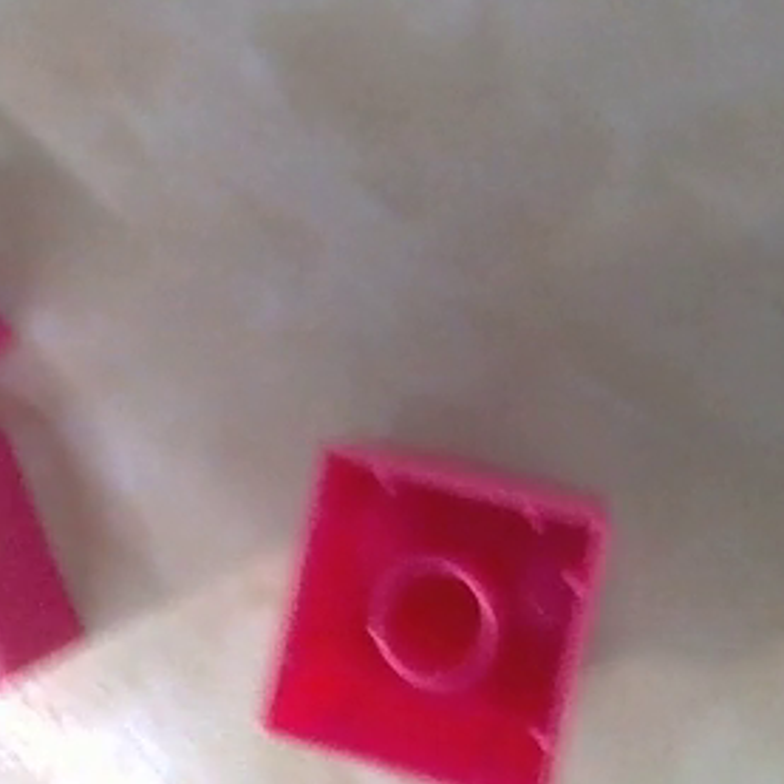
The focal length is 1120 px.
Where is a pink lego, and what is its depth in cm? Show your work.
Position in the image: (434, 663)
Opposite edges: (400, 770), (469, 472)
Span in pixels = sqrt((469 - 400)^2 + (770 - 472)^2) = 306 px
Real span ≈ 3.3 cm
Depth = focal length * real span / span in pixels = 1120 * 3.3 / 306 = 12.1 cm
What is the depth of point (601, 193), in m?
0.142
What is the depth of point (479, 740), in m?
0.122
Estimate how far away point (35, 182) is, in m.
0.157
